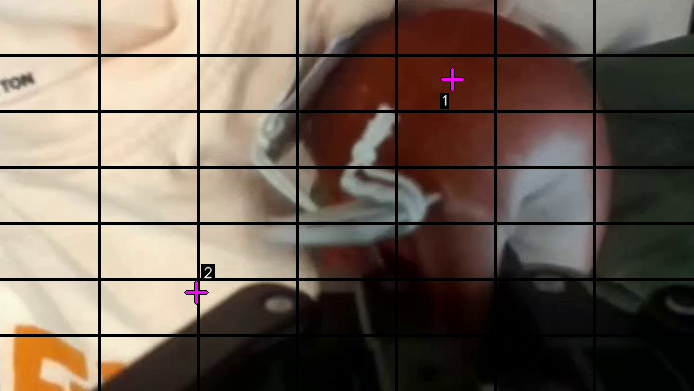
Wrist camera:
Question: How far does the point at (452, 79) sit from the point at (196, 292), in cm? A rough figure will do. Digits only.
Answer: 8

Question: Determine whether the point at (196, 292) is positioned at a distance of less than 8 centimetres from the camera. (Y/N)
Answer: N.

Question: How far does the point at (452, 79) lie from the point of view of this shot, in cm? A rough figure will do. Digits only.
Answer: 15

